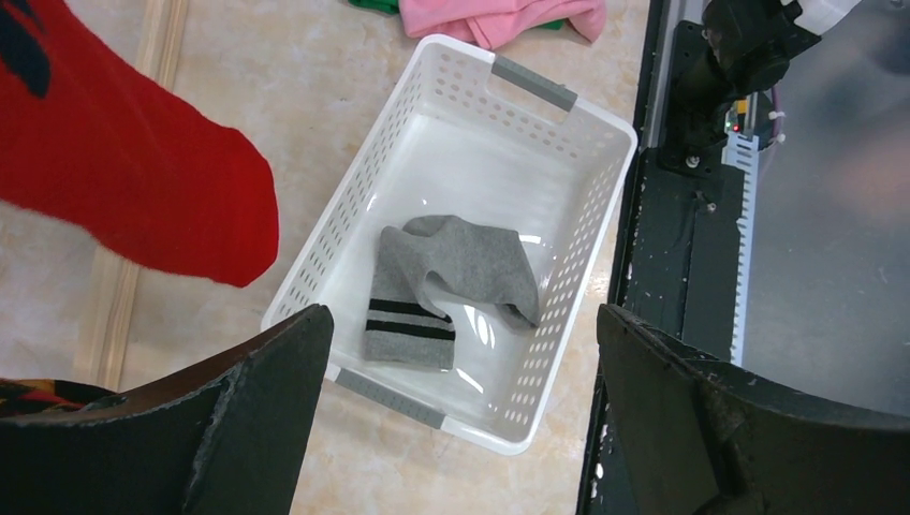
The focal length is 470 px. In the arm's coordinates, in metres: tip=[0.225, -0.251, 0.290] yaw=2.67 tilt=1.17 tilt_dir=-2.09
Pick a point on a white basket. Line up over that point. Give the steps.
White basket: pixel (463, 156)
Spot straight below the gripper: (430, 369)
Offset right in the picture ≈ 0.029 m
Offset up in the picture ≈ 0.210 m
Picture right, in the arm's axes = (cos(yaw), sin(yaw)) = (cos(2.67), sin(2.67)) = (-0.891, 0.454)
Picture up, in the arm's axes = (-sin(yaw), cos(yaw)) = (-0.454, -0.891)
Move = offset right * picture right + offset up * picture up = 0.029 * (-0.891, 0.454) + 0.210 * (-0.454, -0.891) = (-0.121, -0.174) m
Target = tip + move = (0.225, -0.251) + (-0.121, -0.174) = (0.104, -0.425) m
Distance to move = sqrt((-0.121)^2 + (-0.174)^2) = 0.212 m
Lined up before moving (within 0.02 m)? 0.212 >= 0.02, so no
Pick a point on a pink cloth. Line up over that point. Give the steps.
Pink cloth: pixel (484, 21)
Spot straight below the gripper: (430, 369)
Offset right in the picture ≈ 0.049 m
Offset up in the picture ≈ 0.354 m
Picture right, in the arm's axes = (cos(yaw), sin(yaw)) = (cos(2.67), sin(2.67)) = (-0.891, 0.454)
Picture up, in the arm's axes = (-sin(yaw), cos(yaw)) = (-0.454, -0.891)
Move = offset right * picture right + offset up * picture up = 0.049 * (-0.891, 0.454) + 0.354 * (-0.454, -0.891) = (-0.204, -0.293) m
Target = tip + move = (0.225, -0.251) + (-0.204, -0.293) = (0.021, -0.544) m
Distance to move = sqrt((-0.204)^2 + (-0.293)^2) = 0.357 m
Lined up before moving (within 0.02 m)? 0.357 >= 0.02, so no
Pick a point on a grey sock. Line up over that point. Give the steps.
Grey sock: pixel (453, 249)
Spot straight below the gripper: (430, 369)
Offset right in the picture ≈ 0.019 m
Offset up in the picture ≈ 0.107 m
Picture right, in the arm's axes = (cos(yaw), sin(yaw)) = (cos(2.67), sin(2.67)) = (-0.891, 0.454)
Picture up, in the arm's axes = (-sin(yaw), cos(yaw)) = (-0.454, -0.891)
Move = offset right * picture right + offset up * picture up = 0.019 * (-0.891, 0.454) + 0.107 * (-0.454, -0.891) = (-0.066, -0.087) m
Target = tip + move = (0.225, -0.251) + (-0.066, -0.087) = (0.159, -0.338) m
Distance to move = sqrt((-0.066)^2 + (-0.087)^2) = 0.109 m
Lined up before moving (within 0.02 m)? 0.109 >= 0.02, so no
